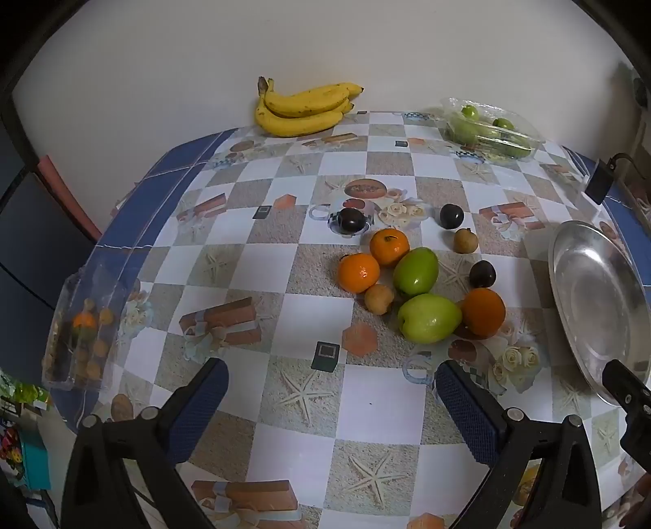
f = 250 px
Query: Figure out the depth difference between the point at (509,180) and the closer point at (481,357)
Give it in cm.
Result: 10.2
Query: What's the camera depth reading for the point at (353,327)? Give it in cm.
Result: 21.2
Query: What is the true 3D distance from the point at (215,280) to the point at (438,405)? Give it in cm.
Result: 25.3
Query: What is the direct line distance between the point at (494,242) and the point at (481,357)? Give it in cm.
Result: 13.5
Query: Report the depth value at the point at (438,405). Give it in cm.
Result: 16.8
